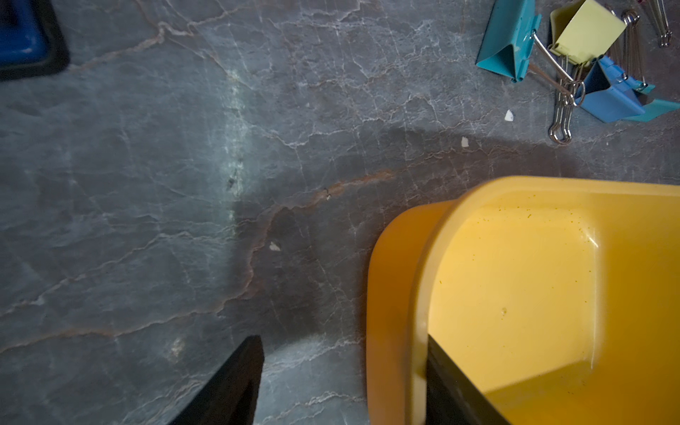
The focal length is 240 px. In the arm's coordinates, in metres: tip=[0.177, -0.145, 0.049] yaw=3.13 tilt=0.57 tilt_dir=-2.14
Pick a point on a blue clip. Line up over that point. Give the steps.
Blue clip: pixel (515, 21)
Going straight down, the gripper lands at: (314, 306)
Gap right in the picture: about 0.130 m
Gap up in the picture: about 0.166 m
Picture right, in the arm's axes = (cos(yaw), sin(yaw)) = (cos(3.13), sin(3.13)) = (-1.000, 0.012)
Picture up, in the arm's axes = (-sin(yaw), cos(yaw)) = (-0.012, -1.000)
Move = gap right * picture right + gap up * picture up = 0.130 * (-1.000, 0.012) + 0.166 * (-0.012, -1.000) = (-0.132, -0.164) m
Target = tip + move = (0.177, -0.145) + (-0.132, -0.164) = (0.045, -0.309) m
Distance to move = sqrt((-0.132)^2 + (-0.164)^2) = 0.211 m
Lined up before the move (within 0.02 m)? 0.211 >= 0.02, so no
